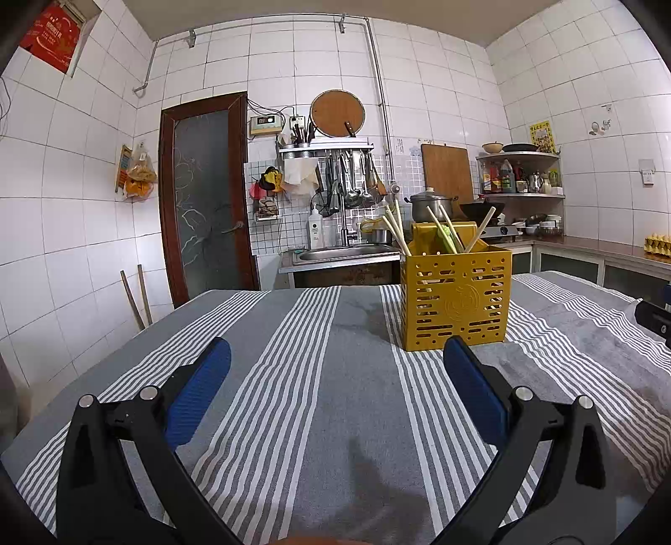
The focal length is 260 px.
Which one is less deep in the scene, the green utensil at x=446, y=238 or the spot at pixel x=341, y=279?
the green utensil at x=446, y=238

Compared to the yellow slotted utensil holder at x=455, y=300, how much farther from the lens is the spot at pixel x=281, y=92, in metres? Round it.
roughly 1.13 m

how far away is the table at x=294, y=398 from the yellow slotted utensil holder at x=455, y=300
Answer in metres. Round it.
roughly 0.23 m

depth of the dark door at x=206, y=201
Answer in metres. Round it.
roughly 1.49 m

So which is further, the table at x=294, y=398 or the spot at pixel x=464, y=359?
the table at x=294, y=398

checking depth order, the spot at pixel x=469, y=169 or the spot at pixel x=362, y=270 nearer the camera?
the spot at pixel x=362, y=270

need distance the green utensil at x=446, y=238 to the dark door at x=206, y=201
Answer in metres. Round it.
roughly 1.57 m

does the spot at pixel x=406, y=164 sit further than 3.2 m away from the lens
True or false?
false

